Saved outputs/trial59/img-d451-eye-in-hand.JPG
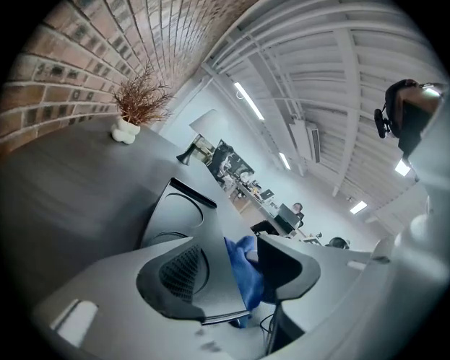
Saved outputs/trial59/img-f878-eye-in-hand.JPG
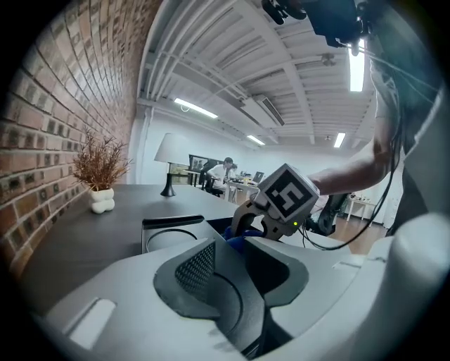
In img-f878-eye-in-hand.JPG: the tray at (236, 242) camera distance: 0.6 feet
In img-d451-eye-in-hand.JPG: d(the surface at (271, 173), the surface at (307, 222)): 8.5 feet
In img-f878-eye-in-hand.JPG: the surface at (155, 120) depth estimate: 8.5 feet
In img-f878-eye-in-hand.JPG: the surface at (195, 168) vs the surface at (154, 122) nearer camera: The surface at (154, 122)
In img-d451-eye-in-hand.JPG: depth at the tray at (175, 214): 0.6 feet
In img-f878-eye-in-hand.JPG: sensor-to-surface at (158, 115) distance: 8.6 feet
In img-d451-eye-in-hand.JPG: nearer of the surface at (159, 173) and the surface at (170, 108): The surface at (159, 173)
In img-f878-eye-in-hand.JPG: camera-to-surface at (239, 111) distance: 8.5 feet
